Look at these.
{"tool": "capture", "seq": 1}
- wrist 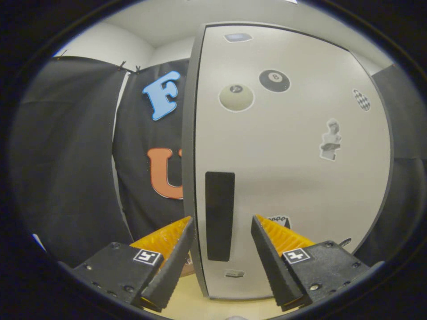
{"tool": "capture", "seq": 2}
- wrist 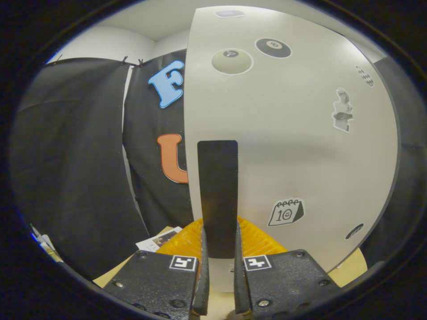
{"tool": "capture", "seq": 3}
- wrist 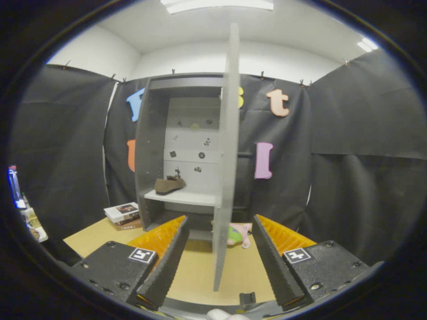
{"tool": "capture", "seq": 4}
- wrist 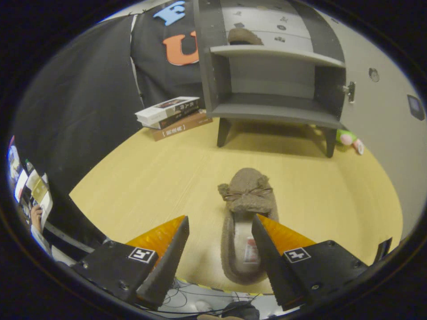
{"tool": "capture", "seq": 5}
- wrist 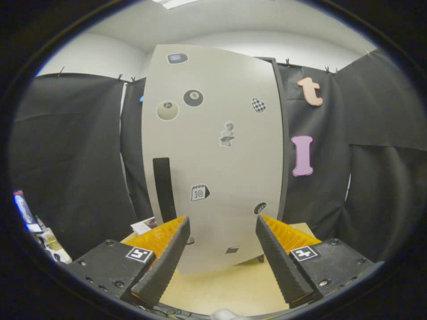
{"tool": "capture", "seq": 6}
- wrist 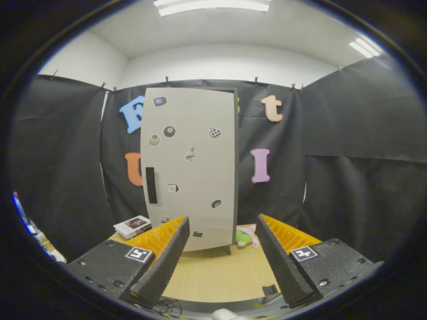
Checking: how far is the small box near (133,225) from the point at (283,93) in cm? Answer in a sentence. They're about 156.2 centimeters apart.
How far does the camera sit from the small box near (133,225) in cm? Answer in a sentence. The depth is 69.8 centimeters.
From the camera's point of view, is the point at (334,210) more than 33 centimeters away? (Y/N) Y.
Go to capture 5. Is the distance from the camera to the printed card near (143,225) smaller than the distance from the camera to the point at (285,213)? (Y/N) Y.
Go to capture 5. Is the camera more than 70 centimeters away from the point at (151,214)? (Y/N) Y.
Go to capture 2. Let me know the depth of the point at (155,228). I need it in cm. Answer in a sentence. I'd estimate 86.5 centimeters.
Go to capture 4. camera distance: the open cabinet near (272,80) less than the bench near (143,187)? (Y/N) N.
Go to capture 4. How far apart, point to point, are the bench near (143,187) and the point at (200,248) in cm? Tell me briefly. Roughly 21.8 centimeters in a straight line.
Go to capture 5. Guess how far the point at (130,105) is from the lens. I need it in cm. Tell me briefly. About 91.6 centimeters.
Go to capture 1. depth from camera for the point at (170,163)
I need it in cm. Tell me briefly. Looks like 75.4 centimeters.
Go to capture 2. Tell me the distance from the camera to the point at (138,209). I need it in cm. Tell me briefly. Looks like 87.1 centimeters.
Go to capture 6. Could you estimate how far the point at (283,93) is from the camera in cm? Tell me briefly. Somewhere near 95.3 centimeters.
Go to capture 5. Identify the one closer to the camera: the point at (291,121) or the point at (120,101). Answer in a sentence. The nearer one is the point at (291,121).
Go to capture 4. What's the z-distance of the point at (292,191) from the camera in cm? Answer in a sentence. That's 26.1 centimeters.
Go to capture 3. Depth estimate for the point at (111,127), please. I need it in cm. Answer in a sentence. It's 95.2 centimeters away.
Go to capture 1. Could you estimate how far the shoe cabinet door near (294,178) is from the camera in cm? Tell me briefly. Roughly 16.7 centimeters.
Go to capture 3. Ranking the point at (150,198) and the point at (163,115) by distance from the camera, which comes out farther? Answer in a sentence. The farther one is the point at (163,115).
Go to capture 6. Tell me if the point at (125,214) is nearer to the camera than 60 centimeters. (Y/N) N.
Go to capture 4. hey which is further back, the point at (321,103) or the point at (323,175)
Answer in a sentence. The farther one is the point at (321,103).
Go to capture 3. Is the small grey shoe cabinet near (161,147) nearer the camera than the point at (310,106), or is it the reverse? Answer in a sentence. I'd say the small grey shoe cabinet near (161,147).
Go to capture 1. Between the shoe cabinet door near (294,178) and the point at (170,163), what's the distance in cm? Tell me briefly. About 67.7 centimeters apart.
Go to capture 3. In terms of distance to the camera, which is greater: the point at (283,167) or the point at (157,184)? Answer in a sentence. The more distant is the point at (283,167).
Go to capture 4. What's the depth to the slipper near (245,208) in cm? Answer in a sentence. Its depth is about 17.9 centimeters.
